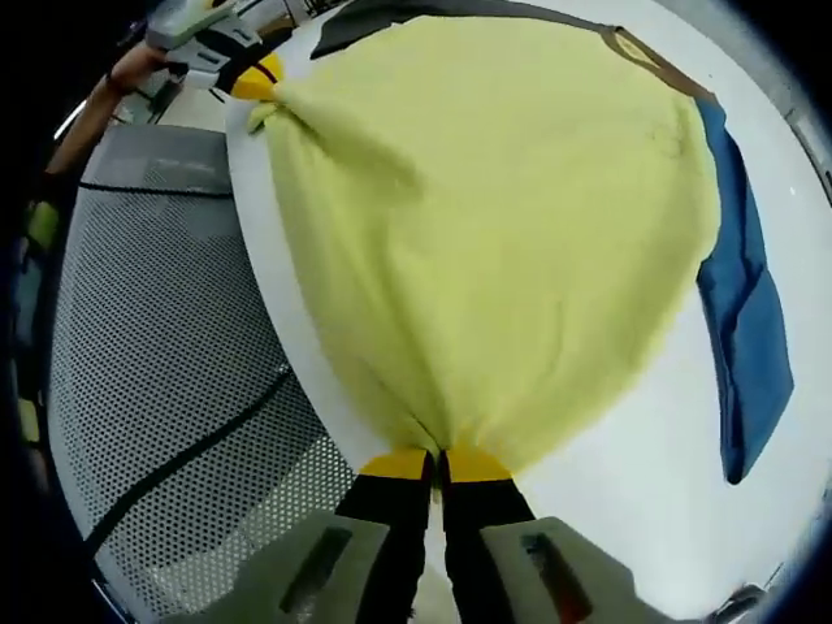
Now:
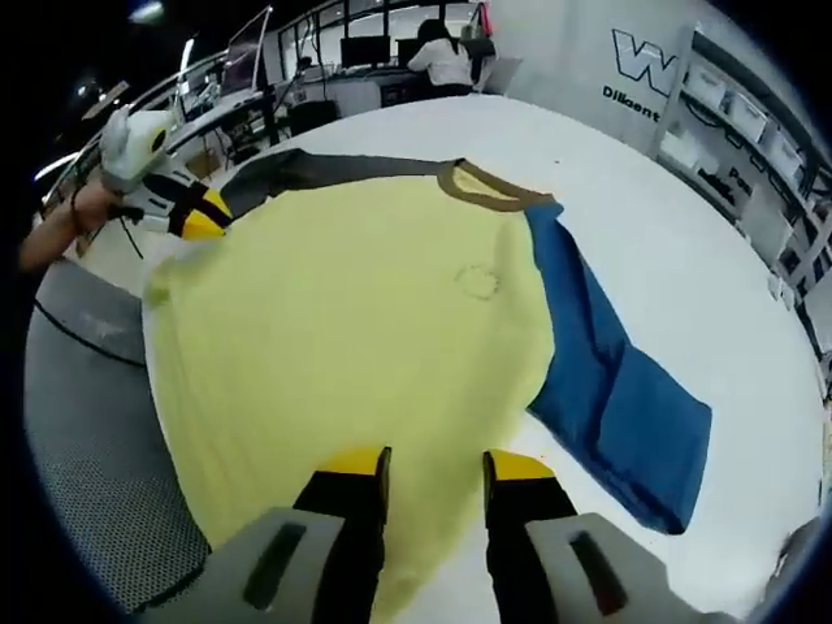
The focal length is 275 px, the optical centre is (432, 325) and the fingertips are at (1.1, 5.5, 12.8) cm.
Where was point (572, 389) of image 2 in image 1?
[724, 272]
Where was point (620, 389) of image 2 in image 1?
[753, 304]
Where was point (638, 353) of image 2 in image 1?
[770, 283]
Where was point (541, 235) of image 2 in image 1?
[711, 128]
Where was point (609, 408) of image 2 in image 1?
[743, 313]
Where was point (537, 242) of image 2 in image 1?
[708, 131]
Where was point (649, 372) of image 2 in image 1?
[772, 308]
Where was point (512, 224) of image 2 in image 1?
[687, 104]
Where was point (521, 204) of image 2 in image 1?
[692, 90]
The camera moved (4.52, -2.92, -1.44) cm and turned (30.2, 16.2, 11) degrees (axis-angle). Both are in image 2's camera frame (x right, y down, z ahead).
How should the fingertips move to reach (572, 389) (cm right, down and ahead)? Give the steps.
Match in image 1: (724, 272)
Lens distortion: too large to triangulate
Depth ≈ 15.3 cm
Right of the camera ≈ 8.8 cm
Down from the camera ≈ 4.0 cm
From the fingertips = (right, down, depth) - fingertips = (8.8, 4.0, 15.3) - (1.1, 5.5, 12.8) = (7.7, -1.5, 2.5) cm
Between the fingers? no
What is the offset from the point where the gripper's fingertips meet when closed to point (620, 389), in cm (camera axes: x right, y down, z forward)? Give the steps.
Match in image 1: (753, 304)
Lens distortion: too large to triangulate
Depth ≈ 14.8 cm
Right of the camera ≈ 12.5 cm
Down from the camera ≈ 4.3 cm
From the fingertips = (right, down, depth) - fingertips = (12.5, 4.3, 14.8) - (1.1, 5.5, 12.8) = (11.4, -1.2, 2.0) cm
Between the fingers? no
